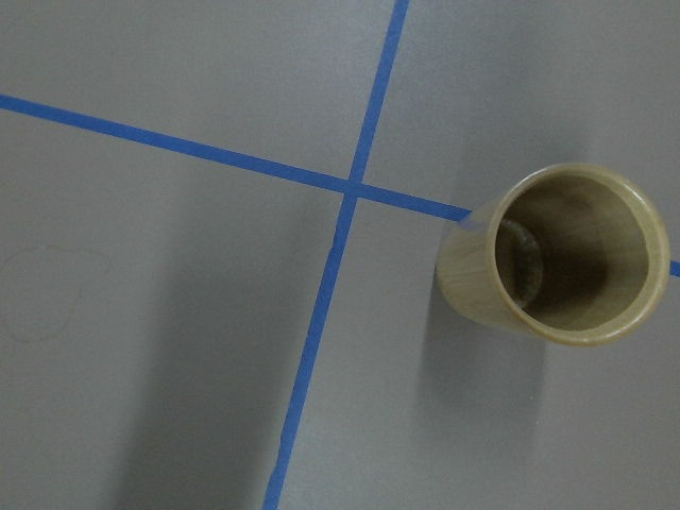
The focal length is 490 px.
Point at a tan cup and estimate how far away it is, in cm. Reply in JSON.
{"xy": [563, 260], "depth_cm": 31.3}
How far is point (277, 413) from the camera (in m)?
0.339
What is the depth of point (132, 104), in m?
0.355
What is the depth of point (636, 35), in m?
0.357
